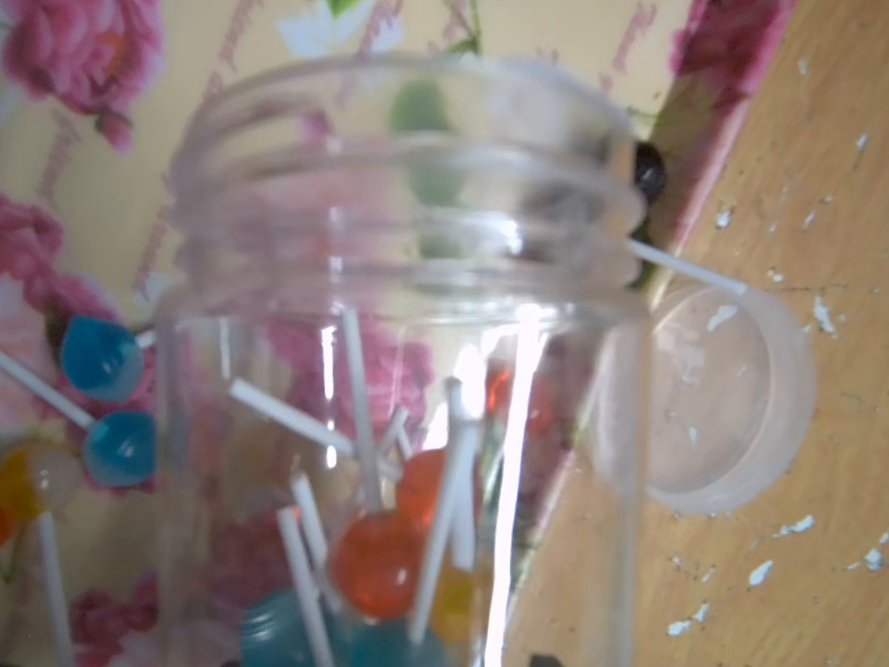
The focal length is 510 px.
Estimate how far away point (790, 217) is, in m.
0.14
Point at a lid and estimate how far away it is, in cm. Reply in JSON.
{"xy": [733, 372], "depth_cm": 13.9}
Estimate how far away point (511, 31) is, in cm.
10.9
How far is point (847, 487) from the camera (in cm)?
15.8
